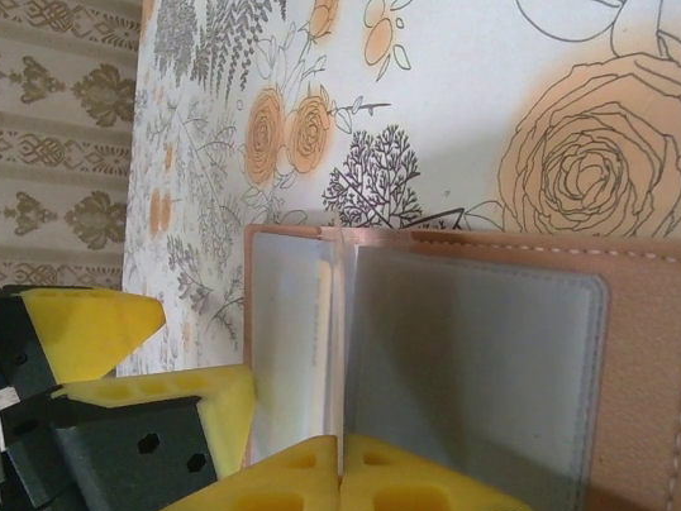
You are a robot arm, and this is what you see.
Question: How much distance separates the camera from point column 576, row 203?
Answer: 8 centimetres

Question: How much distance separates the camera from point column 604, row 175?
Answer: 8 centimetres

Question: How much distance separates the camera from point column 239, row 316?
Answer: 22 centimetres

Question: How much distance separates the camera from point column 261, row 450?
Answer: 17 centimetres

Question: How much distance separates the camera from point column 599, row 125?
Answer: 8 centimetres

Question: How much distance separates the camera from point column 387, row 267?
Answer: 11 centimetres

